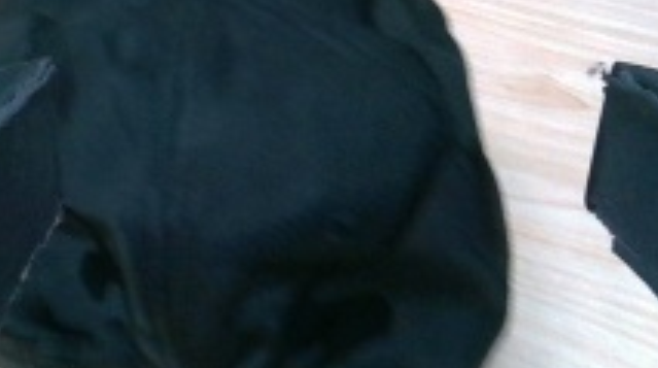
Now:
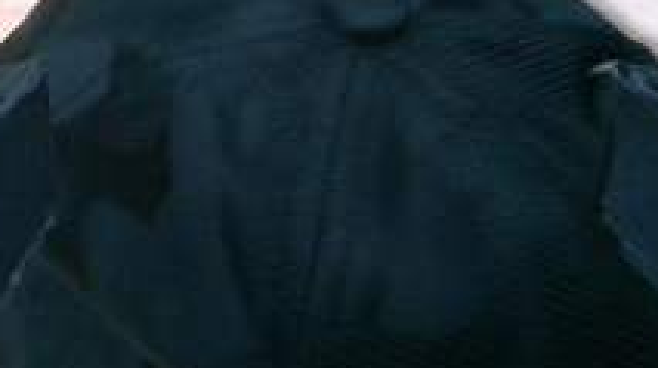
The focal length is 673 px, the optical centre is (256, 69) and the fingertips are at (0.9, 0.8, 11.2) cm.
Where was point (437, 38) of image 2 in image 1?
out of view
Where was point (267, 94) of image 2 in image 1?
[135, 25]
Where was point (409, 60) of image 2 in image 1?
out of view
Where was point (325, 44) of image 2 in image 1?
out of view
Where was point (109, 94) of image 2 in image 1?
[35, 52]
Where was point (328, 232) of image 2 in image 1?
[183, 101]
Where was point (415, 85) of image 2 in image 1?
[236, 8]
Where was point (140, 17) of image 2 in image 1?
out of view
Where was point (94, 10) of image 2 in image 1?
[12, 5]
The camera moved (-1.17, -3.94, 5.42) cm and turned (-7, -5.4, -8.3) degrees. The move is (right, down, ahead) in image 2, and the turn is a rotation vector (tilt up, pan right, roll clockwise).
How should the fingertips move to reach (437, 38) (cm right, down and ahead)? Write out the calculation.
Same point in image 1: out of view, so can't triangulate
Depth ≈ 12.7 cm
Right of the camera = (x - centre x) × depth / focal length = (437 - 256) × 12.7 / 673 = 3.4 cm
Down from the camera = (y - centre y) × depth / focal length = (38 - 69) × 12.7 / 673 = -0.6 cm
From the fingertips = (right, down, depth) - fingertips = (3.4, -0.6, 12.7) - (0.9, 0.8, 11.2) = (2.5, -1.4, 1.5) cm
Between the fingers? no
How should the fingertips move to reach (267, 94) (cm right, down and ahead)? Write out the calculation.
Same point in image 1: (135, 25)
Lens distortion: small
Corrected for the turn = (135, 25) rotated by (7, 5.4, 8.3) degrees = (212, -70)
Parallax in y = -70 - 94 = -164 px
Pixels from centre = -70 - 69 = -139 px
Depth = (focal length × move down - pixels from centre × move ahead) / parallax = (673 × (-3.94) - (-139) × 5.42) / (-164) = (-2651.62 - (-753.38)) / (-164) = -1898.24 / (-164) = 11.6 cm
Right of the camera = (x - centre x) × depth / focal length = (267 - 256) × 11.6 / 673 = 0.2 cm
Down from the camera = (y - centre y) × depth / focal length = (94 - 69) × 11.6 / 673 = 0.4 cm
From the fingertips = (right, down, depth) - fingertips = (0.2, 0.4, 11.6) - (0.9, 0.8, 11.2) = (-0.7, -0.4, 0.4) cm
Between the fingers? yes
